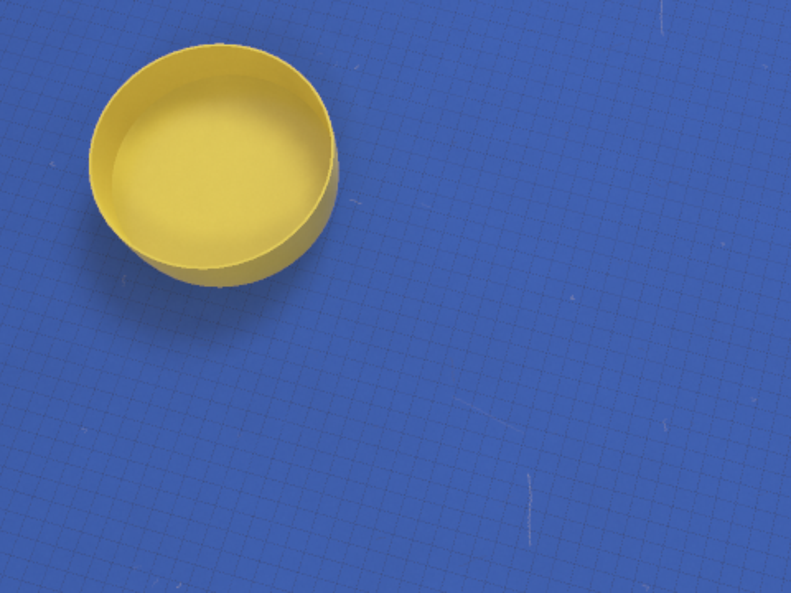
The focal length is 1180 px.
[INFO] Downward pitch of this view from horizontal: 72 deg
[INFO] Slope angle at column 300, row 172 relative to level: 0 deg
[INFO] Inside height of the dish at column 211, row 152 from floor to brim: 3 cm
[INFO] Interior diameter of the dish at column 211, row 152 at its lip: 11 cm
